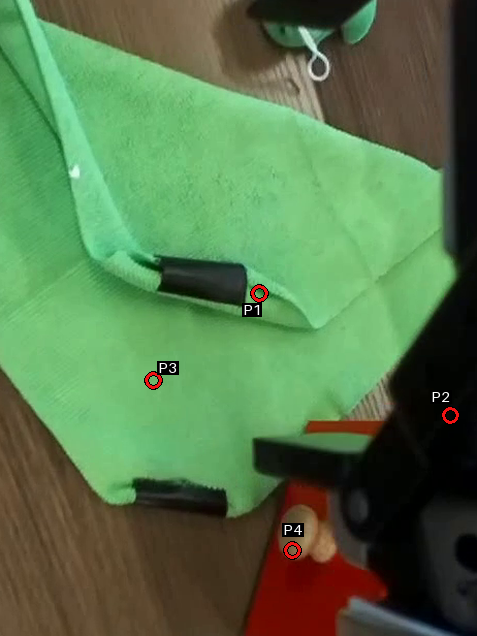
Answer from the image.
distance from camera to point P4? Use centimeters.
33cm
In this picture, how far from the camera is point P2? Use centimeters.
9cm
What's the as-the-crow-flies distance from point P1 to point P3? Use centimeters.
7cm
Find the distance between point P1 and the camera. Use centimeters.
38cm
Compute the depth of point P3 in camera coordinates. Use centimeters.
36cm
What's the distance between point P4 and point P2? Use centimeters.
26cm
